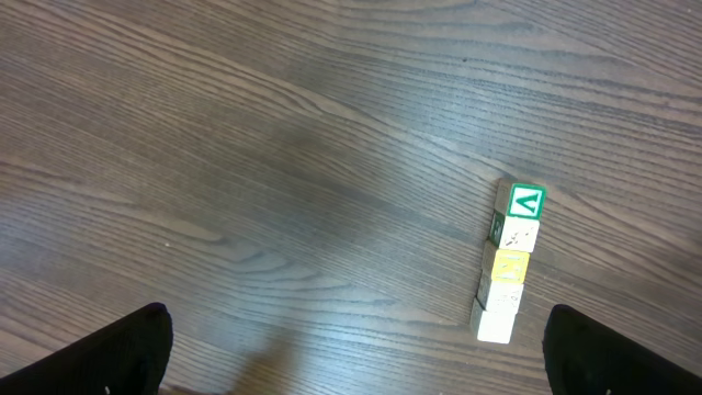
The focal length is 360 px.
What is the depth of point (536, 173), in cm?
33.0
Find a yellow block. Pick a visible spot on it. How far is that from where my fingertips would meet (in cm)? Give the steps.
Where the fingertips would meet: pixel (348, 324), depth ≈ 9.5 cm
Yellow block: pixel (506, 262), depth ≈ 31.6 cm
Forward = object depth − fingertip depth = 31.6 − 9.5 = 22.1 cm
Right of the fingertips ≈ 13.8 cm
Down from the fingertips ≈ 2.4 cm
Distance = √(forward² + right² + down²) = √(22.1² + 13.8² + 2.4²) = 26.2 cm
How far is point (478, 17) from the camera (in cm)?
30.7
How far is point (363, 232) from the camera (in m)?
0.347
